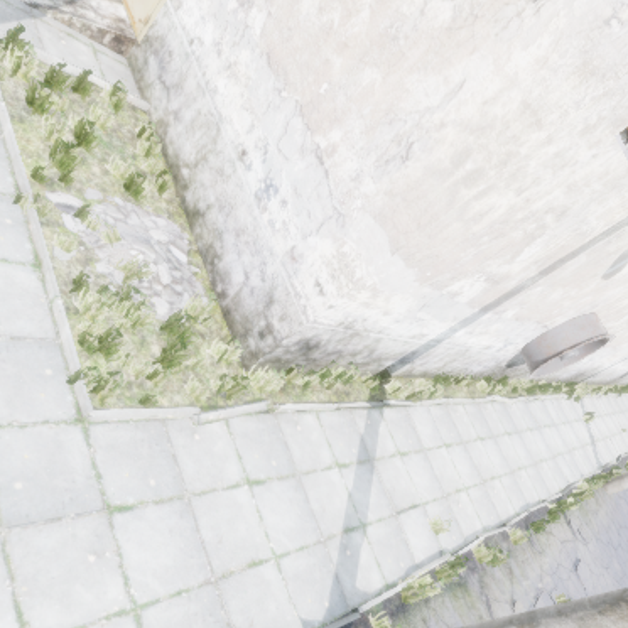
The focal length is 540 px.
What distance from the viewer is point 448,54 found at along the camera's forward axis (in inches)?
259

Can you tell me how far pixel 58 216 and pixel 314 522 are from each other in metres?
5.27

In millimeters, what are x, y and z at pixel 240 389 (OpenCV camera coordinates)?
(-1019, 1094, 7487)

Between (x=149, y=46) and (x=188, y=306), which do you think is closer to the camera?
(x=188, y=306)

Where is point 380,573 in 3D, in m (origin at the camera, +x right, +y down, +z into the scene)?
(1.01, 3.93, 7.62)

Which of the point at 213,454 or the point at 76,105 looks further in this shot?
the point at 76,105

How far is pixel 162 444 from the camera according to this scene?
6.23 m

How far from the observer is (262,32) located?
28.0ft

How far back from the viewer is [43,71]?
8454 mm

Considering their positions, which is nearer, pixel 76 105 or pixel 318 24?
pixel 318 24

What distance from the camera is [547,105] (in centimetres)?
579

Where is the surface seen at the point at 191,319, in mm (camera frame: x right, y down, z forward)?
(-1747, 143, 7854)

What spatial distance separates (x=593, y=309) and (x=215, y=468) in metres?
10.4

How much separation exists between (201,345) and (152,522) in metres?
2.82

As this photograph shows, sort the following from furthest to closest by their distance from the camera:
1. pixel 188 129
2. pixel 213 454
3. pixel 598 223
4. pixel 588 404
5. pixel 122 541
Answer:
1. pixel 588 404
2. pixel 188 129
3. pixel 598 223
4. pixel 213 454
5. pixel 122 541

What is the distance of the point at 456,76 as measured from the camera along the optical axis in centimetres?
647

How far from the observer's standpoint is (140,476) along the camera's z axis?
227 inches

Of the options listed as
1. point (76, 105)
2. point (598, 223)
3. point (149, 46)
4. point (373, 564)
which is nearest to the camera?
point (373, 564)

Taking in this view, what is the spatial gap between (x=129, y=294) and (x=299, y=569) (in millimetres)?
4109

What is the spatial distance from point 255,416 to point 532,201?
4.58 m

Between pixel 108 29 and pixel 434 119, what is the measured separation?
666 centimetres

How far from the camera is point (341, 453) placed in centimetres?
864

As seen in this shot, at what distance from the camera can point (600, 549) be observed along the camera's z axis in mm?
15041
